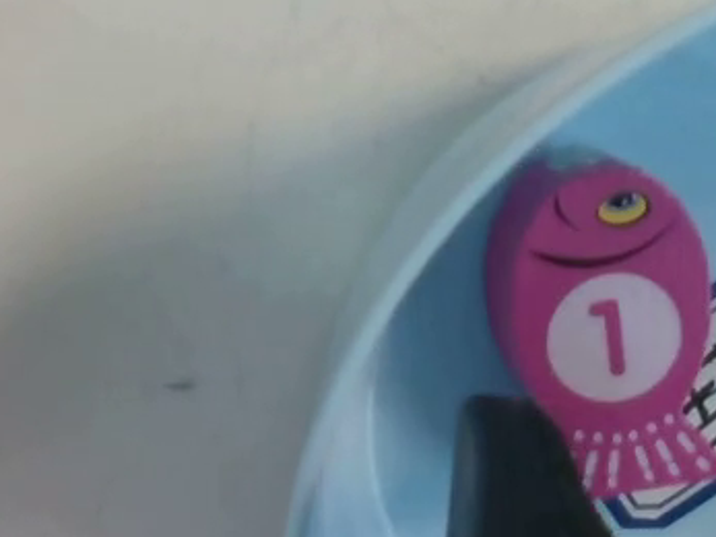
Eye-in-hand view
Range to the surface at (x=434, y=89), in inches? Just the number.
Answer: 5.8
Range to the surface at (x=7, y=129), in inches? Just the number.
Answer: 5.6
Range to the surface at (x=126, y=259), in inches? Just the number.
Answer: 5.8
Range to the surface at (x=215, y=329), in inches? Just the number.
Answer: 6.0
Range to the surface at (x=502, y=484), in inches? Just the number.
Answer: 3.7
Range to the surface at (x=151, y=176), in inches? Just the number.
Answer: 5.7
